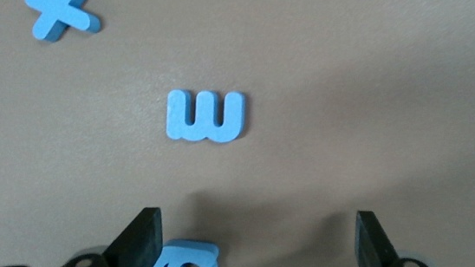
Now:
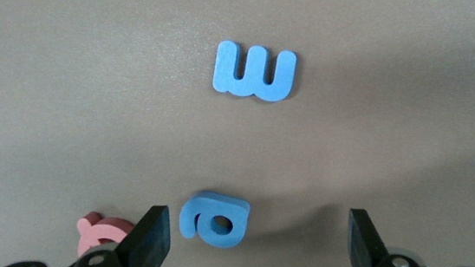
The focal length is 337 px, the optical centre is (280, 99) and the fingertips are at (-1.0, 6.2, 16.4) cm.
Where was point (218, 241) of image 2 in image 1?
out of view
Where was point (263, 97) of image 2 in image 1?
[216, 139]
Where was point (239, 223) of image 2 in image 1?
out of view
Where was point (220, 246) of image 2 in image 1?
out of view
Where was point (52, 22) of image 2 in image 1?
[11, 91]
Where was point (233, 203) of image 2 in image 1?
[200, 248]
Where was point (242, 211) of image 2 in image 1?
[209, 256]
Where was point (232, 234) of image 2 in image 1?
out of view
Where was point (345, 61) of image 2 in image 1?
[291, 93]
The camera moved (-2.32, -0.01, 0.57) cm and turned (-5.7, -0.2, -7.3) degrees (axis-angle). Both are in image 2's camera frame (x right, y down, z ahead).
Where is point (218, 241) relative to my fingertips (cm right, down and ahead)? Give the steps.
Same point in image 1: out of view, so can't triangulate
Depth ≈ 16.4 cm
Right of the camera = (x - centre x) · depth / focal length = (218 - 280) · 16.4 / 337 = -3.0 cm
Down from the camera = (y - centre y) · depth / focal length = (241 - 99) · 16.4 / 337 = 6.9 cm
Offset = (right, down, depth) - fingertips = (-3.0, 6.9, 16.4) - (-1.0, 6.2, 16.4) = (-2.0, 0.7, 0.0) cm
Between the fingers? yes
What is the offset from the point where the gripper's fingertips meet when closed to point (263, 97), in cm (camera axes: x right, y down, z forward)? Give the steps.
Same point in image 1: (216, 139)
Lens distortion: small
With the camera's turn undone = (216, 139) rotated by (5.7, 0.2, 7.3) degrees = (215, 97)
Shift in x = 215 - 263 = -48 px
Pixels from centre = 215 - 280 = -65 px
Depth = (focal length · move right - pixels from centre · move ahead) / shift = (337 · (-2.32) - (-65) · 0.57) / (-48) = (-781.84 - (-37.05)) / (-48) = -744.79 / (-48) = 15.5 cm
Right of the camera = (x - centre x) · depth / focal length = (263 - 280) · 15.5 / 337 = -0.8 cm
Down from the camera = (y - centre y) · depth / focal length = (97 - 99) · 15.5 / 337 = -0.1 cm
Offset = (right, down, depth) - fingertips = (-0.8, -0.1, 15.5) - (-1.0, 6.2, 16.4) = (0.2, -6.3, -0.9) cm
Between the fingers? no
